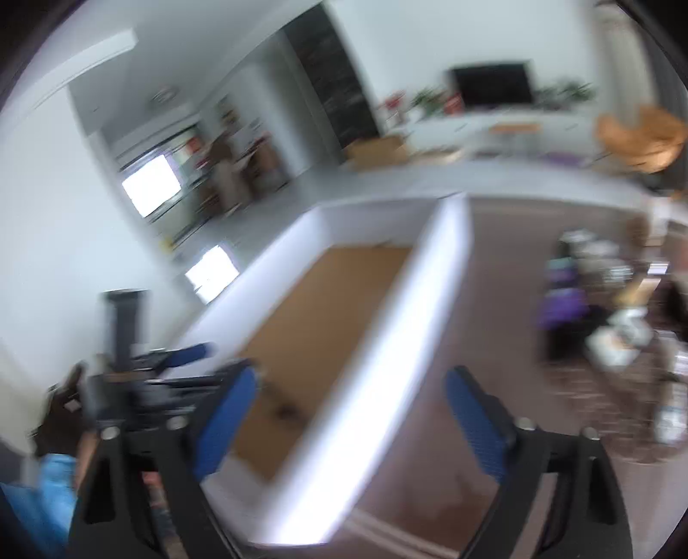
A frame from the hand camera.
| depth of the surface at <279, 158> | 356.6 cm |
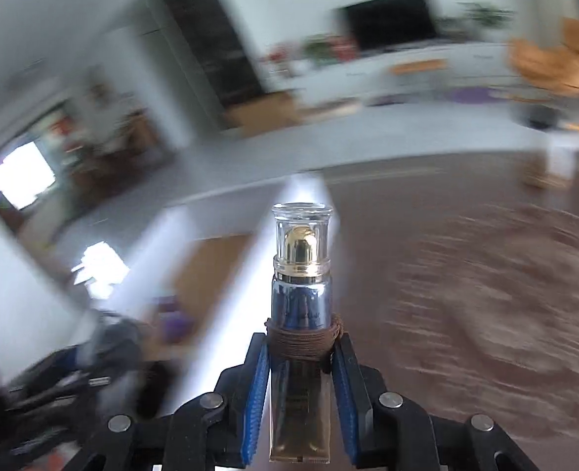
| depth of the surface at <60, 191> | 335.9 cm |
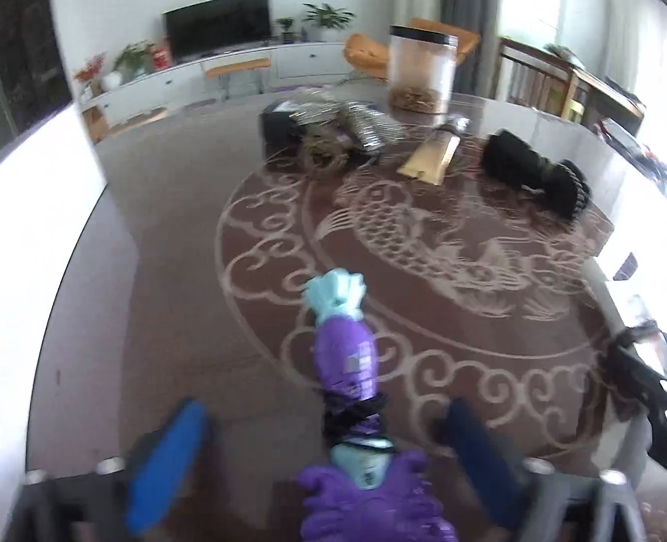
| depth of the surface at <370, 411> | 9.2 cm |
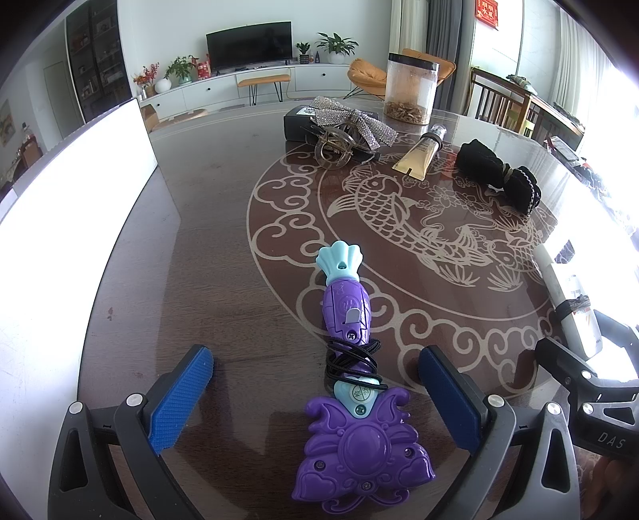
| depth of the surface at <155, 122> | 188.9 cm |
